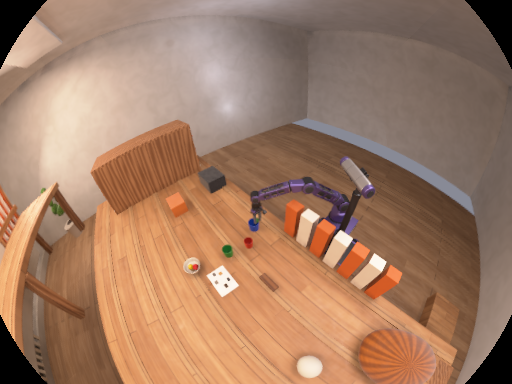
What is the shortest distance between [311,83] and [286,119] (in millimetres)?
1820

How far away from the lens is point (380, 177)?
121.13 inches

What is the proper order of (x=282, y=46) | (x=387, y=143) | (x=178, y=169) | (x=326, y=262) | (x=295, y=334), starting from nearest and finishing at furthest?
(x=295, y=334) → (x=326, y=262) → (x=178, y=169) → (x=282, y=46) → (x=387, y=143)

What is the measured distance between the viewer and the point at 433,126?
2635 mm

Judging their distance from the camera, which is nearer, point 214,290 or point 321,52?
point 214,290

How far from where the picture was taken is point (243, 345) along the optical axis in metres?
0.691

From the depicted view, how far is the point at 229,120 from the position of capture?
4253 mm

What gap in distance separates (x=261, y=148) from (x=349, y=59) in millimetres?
4186

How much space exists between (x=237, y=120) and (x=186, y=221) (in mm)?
3698

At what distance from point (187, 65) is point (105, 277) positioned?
156.33 inches

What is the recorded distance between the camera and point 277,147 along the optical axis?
4292 millimetres

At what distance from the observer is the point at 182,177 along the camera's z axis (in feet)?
6.569

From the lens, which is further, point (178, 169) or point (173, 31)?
point (173, 31)

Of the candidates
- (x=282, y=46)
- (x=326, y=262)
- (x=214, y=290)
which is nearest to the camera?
(x=214, y=290)

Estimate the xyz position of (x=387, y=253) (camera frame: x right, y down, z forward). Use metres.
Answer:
(1.833, 0.857, 1.783)

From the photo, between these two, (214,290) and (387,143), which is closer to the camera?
(214,290)

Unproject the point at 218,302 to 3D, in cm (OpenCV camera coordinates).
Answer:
(-23.9, 70.4, 91.6)

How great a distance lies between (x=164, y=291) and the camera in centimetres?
95.4

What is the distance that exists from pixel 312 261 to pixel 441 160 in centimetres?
544.4

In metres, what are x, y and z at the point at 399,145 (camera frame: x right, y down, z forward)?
(4.440, -1.439, 3.845)

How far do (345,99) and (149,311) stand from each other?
662.5 centimetres

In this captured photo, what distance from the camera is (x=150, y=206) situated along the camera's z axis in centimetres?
165.7

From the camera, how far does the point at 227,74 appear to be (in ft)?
11.490
